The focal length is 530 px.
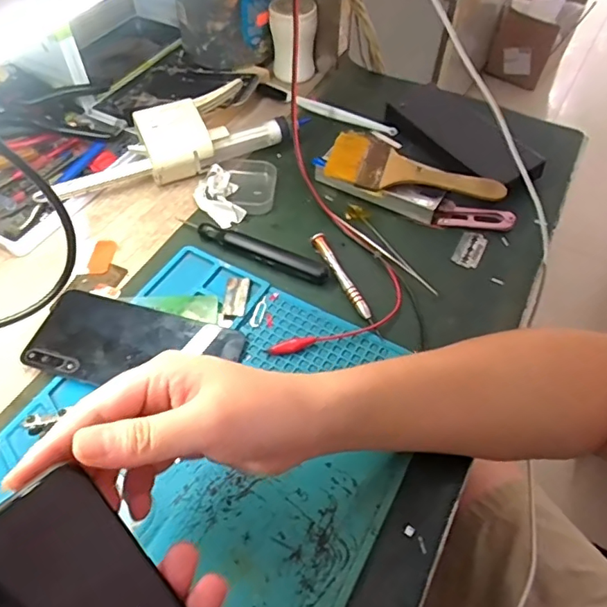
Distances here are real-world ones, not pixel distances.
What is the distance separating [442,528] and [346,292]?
19.0cm

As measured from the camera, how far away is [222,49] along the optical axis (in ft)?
1.989

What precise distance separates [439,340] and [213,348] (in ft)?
0.581

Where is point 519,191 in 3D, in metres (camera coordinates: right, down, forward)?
(0.192, -0.100, 0.466)

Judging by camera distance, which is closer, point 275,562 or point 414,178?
point 275,562

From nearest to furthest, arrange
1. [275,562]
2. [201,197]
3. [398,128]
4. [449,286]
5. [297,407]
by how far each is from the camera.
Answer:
[297,407], [275,562], [449,286], [201,197], [398,128]

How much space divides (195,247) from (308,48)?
0.312 metres

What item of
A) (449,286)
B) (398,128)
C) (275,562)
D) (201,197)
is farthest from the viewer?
(398,128)

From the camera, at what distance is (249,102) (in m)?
0.607

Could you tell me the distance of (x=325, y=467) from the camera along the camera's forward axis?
0.358 meters

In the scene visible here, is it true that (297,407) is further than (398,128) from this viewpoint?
No

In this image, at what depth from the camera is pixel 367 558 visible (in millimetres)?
328

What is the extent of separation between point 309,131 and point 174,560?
0.467 meters

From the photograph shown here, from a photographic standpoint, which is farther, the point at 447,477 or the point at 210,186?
the point at 210,186

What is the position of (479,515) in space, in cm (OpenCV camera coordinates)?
(19.0, 22.8, 58.3)

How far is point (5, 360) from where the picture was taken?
0.402 m

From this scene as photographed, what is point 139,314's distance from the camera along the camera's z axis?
42.3cm

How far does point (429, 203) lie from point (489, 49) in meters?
1.967

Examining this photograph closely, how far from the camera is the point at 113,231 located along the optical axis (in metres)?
0.489

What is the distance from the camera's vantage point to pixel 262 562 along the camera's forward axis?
32.6 centimetres

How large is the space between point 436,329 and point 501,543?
27.8cm

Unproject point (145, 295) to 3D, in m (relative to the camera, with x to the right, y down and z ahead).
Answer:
(-0.130, -0.007, 0.438)

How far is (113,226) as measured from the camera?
0.492 metres
